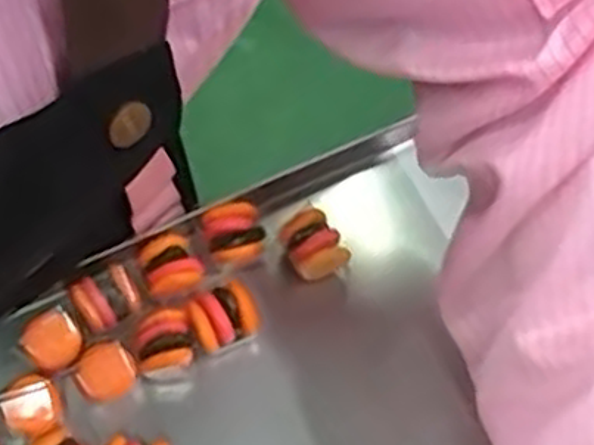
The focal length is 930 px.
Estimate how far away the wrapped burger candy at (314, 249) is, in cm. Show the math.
Edge pixels: (292, 215), (332, 278)
True size ≈ 3.9 cm
Size in the image = √((332 − 292)² + (278 − 215)²) = 75 px
Distance = focal length × true size ÷ size in the image = 930 × 3.9 ÷ 75 = 48.4 cm
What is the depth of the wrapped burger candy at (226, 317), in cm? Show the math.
Edge pixels: (189, 326), (255, 304)
True size ≈ 3.6 cm
Size in the image = √((255 − 189)² + (326 − 304)²) = 70 px
Distance = focal length × true size ÷ size in the image = 930 × 3.6 ÷ 70 = 47.8 cm
